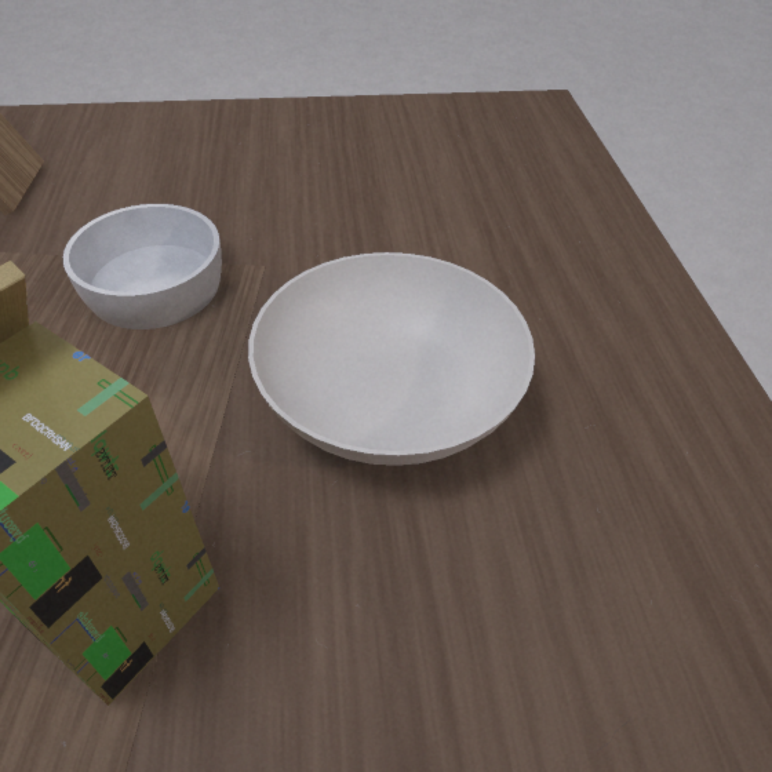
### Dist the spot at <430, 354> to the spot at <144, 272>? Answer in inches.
9.9

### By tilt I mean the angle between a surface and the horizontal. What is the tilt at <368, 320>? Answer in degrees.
37

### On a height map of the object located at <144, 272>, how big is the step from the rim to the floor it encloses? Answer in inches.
1.4

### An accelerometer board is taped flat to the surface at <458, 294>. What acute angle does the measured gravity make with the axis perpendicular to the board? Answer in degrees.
62

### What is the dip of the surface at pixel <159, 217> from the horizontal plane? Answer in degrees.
86

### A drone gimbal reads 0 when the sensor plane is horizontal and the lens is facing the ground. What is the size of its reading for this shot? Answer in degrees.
42

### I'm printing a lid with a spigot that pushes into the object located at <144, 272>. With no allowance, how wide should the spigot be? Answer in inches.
4.3

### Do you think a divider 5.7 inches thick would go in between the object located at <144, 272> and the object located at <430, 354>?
No

